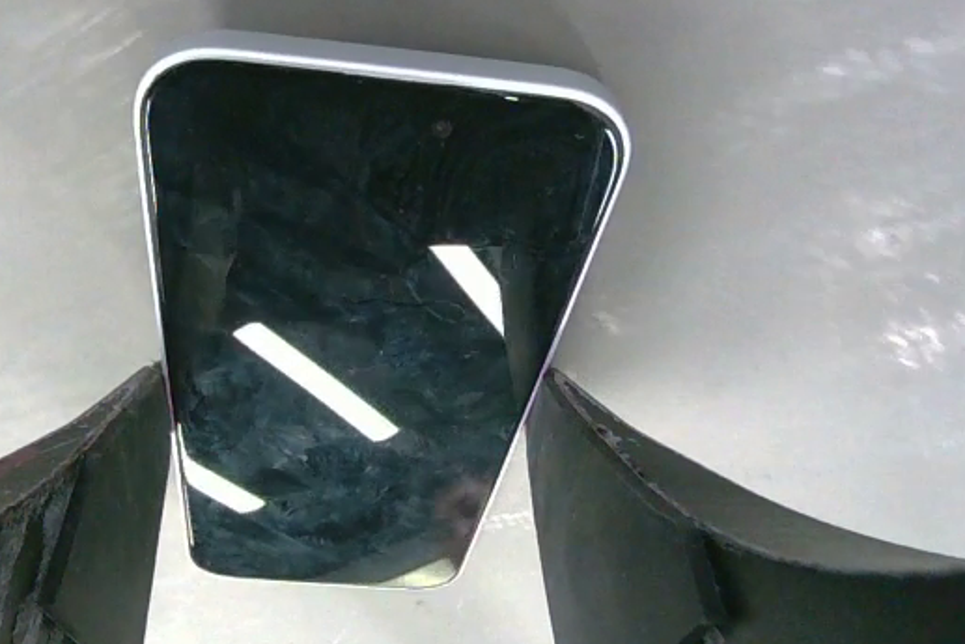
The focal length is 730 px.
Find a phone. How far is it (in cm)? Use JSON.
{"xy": [372, 219], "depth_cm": 11.6}
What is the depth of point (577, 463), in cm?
11.2
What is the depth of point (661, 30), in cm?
10.3
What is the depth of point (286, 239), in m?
0.119
